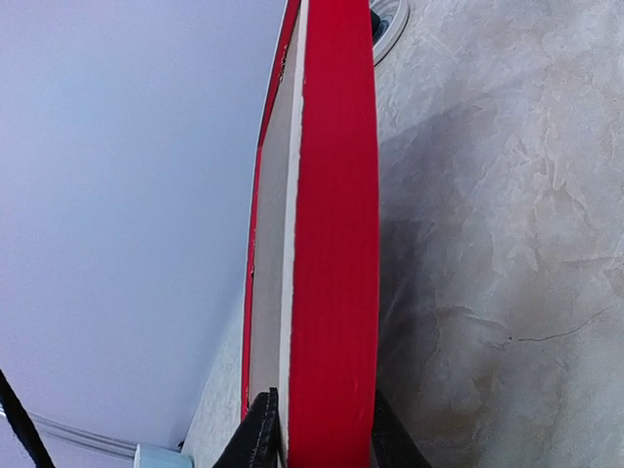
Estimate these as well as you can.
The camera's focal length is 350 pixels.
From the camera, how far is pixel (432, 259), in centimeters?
26.5
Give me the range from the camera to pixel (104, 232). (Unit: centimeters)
55.5
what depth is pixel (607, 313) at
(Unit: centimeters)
13.1
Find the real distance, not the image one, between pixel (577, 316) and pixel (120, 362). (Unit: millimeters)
742
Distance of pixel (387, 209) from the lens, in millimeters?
344
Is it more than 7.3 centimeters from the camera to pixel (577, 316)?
Yes
